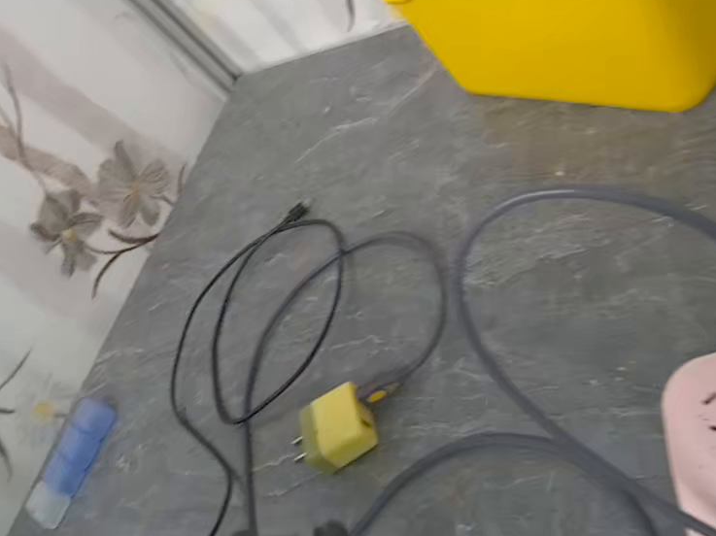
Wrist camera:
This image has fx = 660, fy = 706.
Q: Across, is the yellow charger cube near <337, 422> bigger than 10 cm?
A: No.
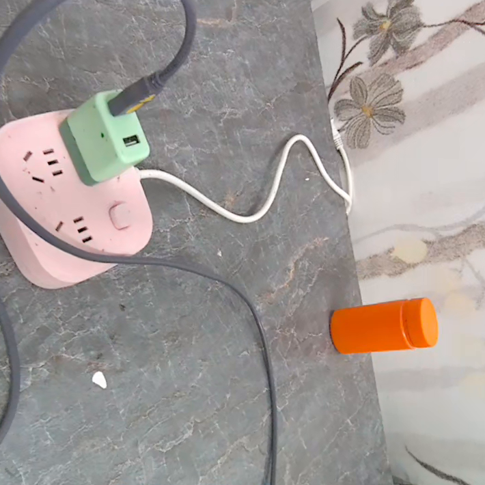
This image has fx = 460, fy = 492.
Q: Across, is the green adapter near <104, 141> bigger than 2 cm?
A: Yes.
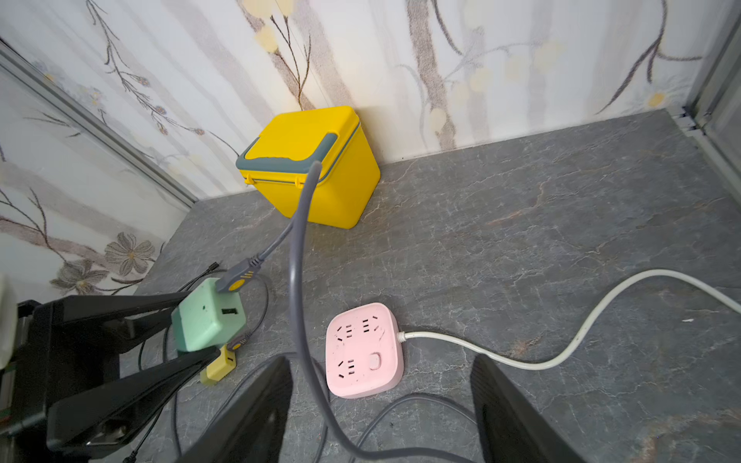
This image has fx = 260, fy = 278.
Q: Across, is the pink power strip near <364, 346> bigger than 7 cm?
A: Yes.
